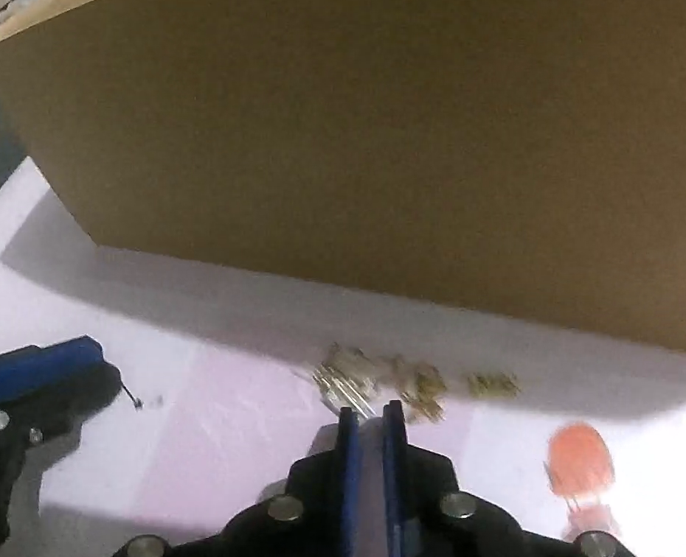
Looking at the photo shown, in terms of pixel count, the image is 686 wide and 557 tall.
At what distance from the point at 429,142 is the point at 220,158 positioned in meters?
0.058

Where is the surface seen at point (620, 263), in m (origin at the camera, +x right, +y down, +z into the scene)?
(0.070, -0.005, 0.100)

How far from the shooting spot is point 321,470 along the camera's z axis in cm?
9.1

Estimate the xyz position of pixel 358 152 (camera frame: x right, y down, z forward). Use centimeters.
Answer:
(0.3, -2.9, 10.1)

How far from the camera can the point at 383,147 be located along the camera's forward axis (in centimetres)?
9.7

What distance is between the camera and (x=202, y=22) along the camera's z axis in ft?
0.264

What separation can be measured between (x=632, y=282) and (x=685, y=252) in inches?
0.75

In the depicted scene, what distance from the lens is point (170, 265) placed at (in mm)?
178

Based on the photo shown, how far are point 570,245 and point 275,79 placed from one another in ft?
0.259

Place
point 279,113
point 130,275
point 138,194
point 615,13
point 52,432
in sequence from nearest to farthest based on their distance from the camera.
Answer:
1. point 615,13
2. point 279,113
3. point 52,432
4. point 138,194
5. point 130,275

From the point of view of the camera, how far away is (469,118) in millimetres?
83

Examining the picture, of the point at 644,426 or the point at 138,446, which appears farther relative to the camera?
the point at 138,446

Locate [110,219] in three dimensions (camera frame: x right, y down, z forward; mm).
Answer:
(-97, -26, 170)

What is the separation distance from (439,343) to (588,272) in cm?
5.2

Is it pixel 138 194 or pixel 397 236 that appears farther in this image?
pixel 138 194

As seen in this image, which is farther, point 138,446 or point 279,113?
point 138,446

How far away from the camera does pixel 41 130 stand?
13.1cm

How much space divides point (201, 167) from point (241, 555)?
101 millimetres

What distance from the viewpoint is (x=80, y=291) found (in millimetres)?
180

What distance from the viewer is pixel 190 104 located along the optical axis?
103 mm

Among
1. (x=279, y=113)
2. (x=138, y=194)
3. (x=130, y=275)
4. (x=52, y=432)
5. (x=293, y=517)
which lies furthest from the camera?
(x=130, y=275)

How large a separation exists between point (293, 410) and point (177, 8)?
113mm

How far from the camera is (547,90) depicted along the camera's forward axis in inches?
2.79
